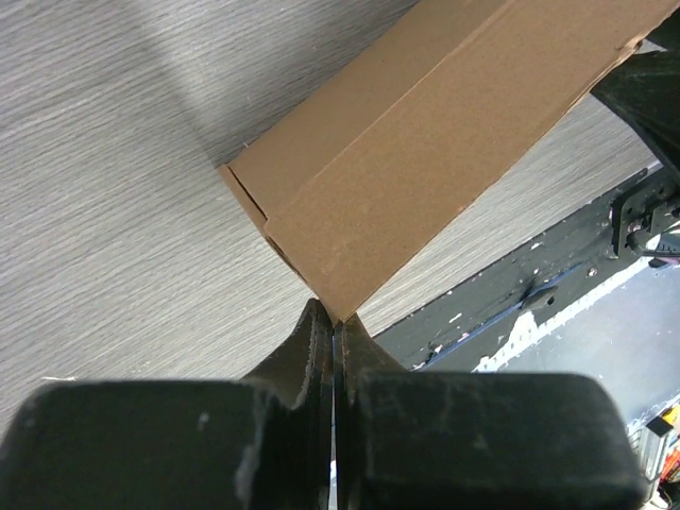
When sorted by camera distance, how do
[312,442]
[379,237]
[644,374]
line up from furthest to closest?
[644,374]
[379,237]
[312,442]

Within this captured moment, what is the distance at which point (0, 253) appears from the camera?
19.5 cm

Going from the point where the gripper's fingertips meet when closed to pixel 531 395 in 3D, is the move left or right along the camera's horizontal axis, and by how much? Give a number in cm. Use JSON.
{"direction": "right", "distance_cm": 1.9}

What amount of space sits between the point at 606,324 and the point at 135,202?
49.4cm

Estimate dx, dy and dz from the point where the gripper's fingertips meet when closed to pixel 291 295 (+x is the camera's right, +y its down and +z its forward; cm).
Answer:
(-2.9, 0.7, 12.6)

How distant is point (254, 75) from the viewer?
0.206m

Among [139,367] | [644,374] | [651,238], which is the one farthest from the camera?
[644,374]

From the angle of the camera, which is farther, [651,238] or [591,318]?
[591,318]

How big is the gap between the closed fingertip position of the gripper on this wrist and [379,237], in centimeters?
3.6

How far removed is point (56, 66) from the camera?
0.173 m

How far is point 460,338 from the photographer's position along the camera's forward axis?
370 millimetres

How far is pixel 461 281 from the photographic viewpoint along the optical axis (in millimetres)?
339

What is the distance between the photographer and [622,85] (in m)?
0.163

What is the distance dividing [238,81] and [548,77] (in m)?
0.140

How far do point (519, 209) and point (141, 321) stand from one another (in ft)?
0.923

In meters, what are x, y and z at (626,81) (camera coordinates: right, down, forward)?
(0.112, -0.069, 0.161)

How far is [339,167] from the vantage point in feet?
0.453

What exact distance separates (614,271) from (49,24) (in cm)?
48.9

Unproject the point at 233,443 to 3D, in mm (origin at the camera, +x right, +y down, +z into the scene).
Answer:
(-8, 14, 31)

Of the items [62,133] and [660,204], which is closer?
[62,133]

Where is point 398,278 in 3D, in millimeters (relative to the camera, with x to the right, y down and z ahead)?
(43, 16, 308)

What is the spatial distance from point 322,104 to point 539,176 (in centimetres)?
20.5

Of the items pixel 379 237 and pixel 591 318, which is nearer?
pixel 379 237

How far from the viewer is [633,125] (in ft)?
0.571

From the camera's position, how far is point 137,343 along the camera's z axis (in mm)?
245

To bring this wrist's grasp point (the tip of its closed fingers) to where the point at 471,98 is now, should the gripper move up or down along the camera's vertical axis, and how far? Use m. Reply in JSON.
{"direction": "up", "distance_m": 0.070}

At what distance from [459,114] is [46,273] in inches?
8.15
